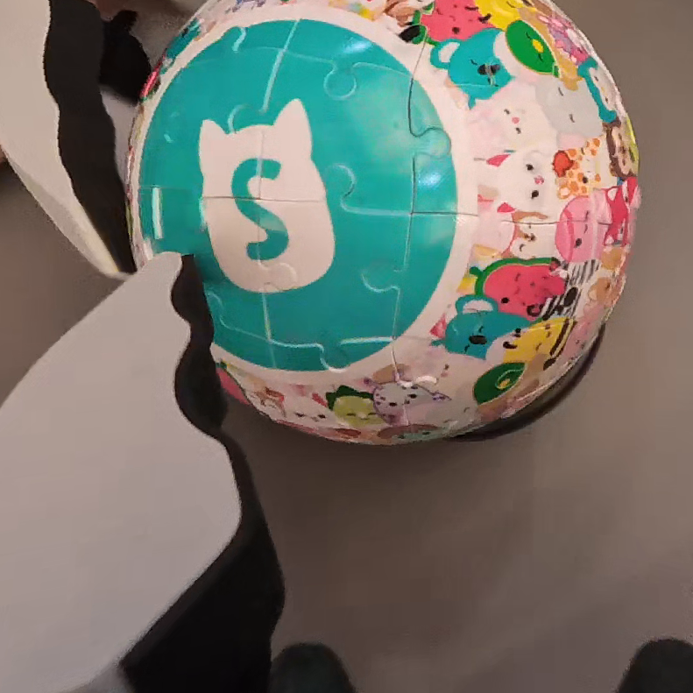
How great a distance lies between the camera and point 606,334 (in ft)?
0.706

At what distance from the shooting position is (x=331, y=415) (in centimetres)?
16.2

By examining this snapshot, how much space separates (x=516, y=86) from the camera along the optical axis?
0.133 metres

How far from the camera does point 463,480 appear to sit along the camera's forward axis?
221 millimetres

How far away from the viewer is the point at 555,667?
0.614 ft

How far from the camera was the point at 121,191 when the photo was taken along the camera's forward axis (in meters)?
0.196

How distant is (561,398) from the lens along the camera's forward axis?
214 mm
